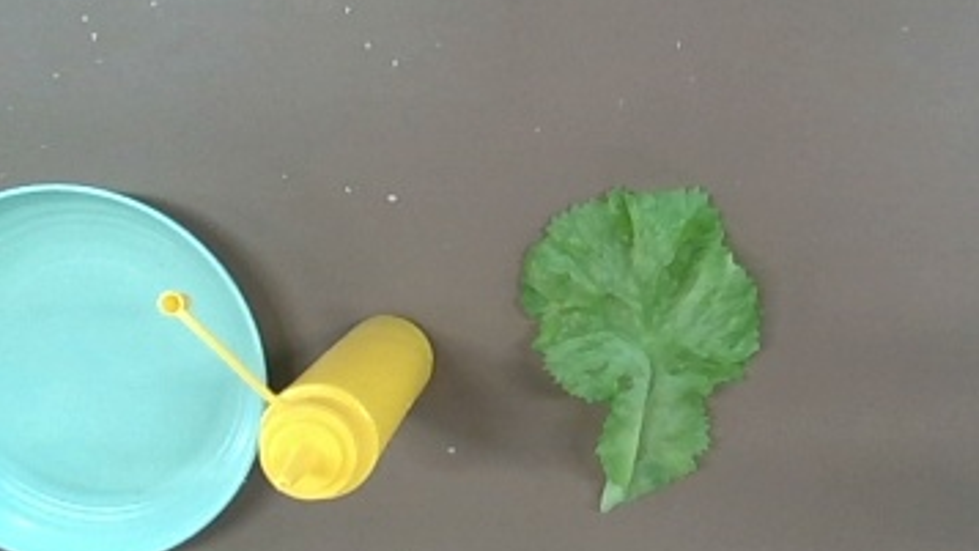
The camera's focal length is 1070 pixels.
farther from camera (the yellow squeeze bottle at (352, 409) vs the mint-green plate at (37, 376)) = mint-green plate
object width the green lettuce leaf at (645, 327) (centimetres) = 11.1
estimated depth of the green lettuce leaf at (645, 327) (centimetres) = 53.9
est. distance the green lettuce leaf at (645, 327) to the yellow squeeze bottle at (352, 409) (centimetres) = 17.4
